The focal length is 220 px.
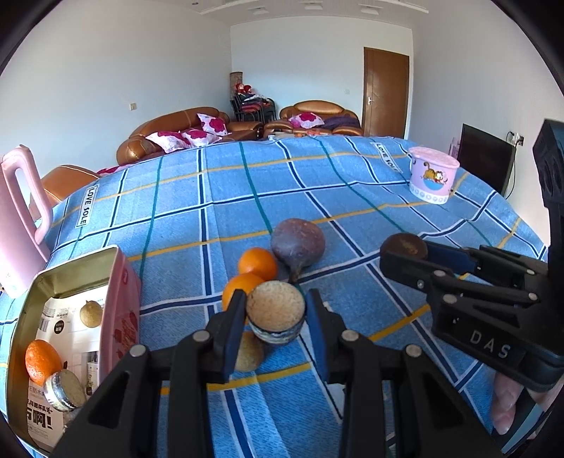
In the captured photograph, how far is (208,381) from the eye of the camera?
2.55 inches

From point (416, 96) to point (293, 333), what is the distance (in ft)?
14.819

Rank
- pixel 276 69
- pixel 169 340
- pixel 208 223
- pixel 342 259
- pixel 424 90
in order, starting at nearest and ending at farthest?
pixel 169 340
pixel 342 259
pixel 208 223
pixel 424 90
pixel 276 69

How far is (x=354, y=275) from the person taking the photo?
0.636 ft

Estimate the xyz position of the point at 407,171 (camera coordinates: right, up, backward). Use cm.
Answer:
(28.7, 15.1, -39.1)

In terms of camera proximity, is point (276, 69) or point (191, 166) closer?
point (191, 166)

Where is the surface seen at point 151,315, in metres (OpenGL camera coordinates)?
(-0.111, -0.066, -0.161)

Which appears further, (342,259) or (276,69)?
(276,69)

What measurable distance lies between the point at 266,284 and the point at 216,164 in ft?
0.941

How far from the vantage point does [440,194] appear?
297 mm

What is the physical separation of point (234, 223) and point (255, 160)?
5.93 inches

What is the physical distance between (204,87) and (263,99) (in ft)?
3.656

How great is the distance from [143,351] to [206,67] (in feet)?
13.674

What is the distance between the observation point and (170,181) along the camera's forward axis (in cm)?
31.9

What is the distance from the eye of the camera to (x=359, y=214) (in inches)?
10.79

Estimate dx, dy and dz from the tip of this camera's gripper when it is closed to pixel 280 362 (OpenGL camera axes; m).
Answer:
(0.003, -0.049, -0.002)

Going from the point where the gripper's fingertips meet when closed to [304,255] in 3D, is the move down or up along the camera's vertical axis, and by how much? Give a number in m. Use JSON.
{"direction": "up", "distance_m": 0.022}

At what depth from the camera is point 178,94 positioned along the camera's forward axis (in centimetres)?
240.5

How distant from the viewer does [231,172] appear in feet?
1.100

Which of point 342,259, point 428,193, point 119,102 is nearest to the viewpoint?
point 342,259

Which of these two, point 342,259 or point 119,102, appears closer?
point 342,259

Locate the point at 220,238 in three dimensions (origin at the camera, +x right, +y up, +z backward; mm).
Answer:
(-63, 3, -242)

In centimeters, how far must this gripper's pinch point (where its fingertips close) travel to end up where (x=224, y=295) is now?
4.1

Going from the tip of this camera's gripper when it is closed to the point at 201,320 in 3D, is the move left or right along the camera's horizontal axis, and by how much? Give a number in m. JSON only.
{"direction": "left", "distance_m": 0.061}

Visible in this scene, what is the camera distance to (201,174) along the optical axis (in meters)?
0.329

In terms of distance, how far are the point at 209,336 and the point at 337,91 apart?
434.4 centimetres

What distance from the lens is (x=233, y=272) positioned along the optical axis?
0.659 ft
